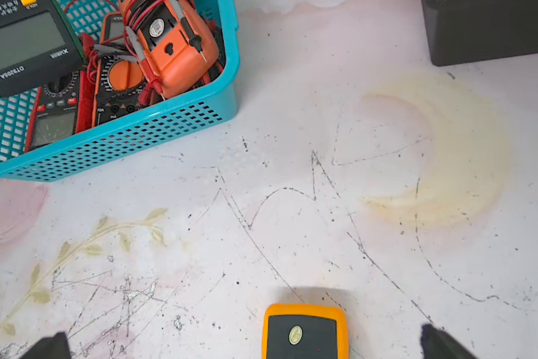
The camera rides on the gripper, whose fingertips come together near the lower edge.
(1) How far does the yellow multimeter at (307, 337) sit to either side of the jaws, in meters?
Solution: 0.054 m right
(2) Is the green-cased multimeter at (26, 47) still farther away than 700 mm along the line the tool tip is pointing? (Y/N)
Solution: N
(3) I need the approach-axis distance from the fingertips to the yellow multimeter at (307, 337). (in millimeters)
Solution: roughly 139 mm
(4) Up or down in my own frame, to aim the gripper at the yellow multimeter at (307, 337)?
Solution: down
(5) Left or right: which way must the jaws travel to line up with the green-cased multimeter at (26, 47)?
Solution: left
